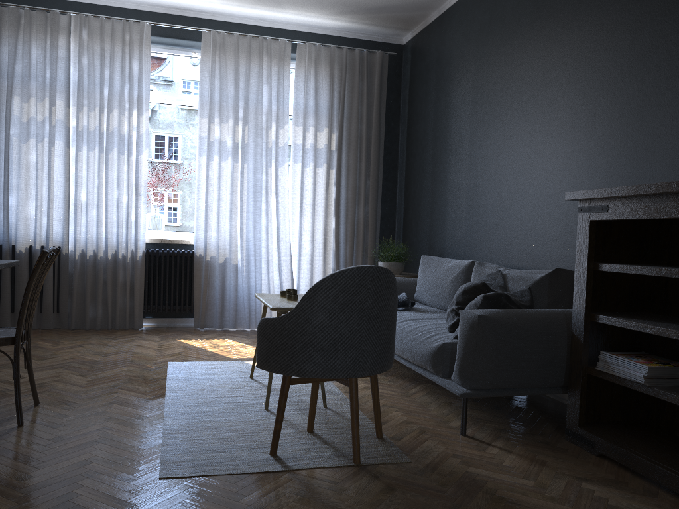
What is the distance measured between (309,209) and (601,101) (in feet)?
10.2

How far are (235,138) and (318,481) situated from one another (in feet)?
13.0

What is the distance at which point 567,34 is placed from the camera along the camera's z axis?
3.52 meters

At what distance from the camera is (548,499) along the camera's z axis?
2.12 m

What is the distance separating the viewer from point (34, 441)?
2.50 m

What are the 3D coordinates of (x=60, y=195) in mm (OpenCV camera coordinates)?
(-2469, -603, 5206)

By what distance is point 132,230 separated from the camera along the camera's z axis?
536 centimetres

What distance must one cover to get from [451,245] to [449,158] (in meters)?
0.75

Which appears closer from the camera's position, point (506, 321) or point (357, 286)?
point (357, 286)

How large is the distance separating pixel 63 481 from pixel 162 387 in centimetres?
133

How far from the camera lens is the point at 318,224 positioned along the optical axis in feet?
18.9

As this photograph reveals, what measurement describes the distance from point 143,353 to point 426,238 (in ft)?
8.73

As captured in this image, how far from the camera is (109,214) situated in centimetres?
525

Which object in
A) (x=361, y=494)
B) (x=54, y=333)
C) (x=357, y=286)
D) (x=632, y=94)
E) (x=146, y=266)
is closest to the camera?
(x=361, y=494)

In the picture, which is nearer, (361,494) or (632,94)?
(361,494)

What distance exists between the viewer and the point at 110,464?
228 cm

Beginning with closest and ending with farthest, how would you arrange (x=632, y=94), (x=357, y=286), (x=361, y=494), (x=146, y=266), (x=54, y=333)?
1. (x=361, y=494)
2. (x=357, y=286)
3. (x=632, y=94)
4. (x=54, y=333)
5. (x=146, y=266)

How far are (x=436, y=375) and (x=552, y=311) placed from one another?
0.66 meters

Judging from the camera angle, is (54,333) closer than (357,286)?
No

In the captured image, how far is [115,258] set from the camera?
5.33 meters

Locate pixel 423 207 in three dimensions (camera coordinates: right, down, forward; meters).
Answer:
(0.79, -0.53, 5.53)

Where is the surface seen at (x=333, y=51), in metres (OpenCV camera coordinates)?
(-0.05, -2.06, 5.71)

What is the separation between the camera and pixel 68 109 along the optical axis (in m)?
5.14
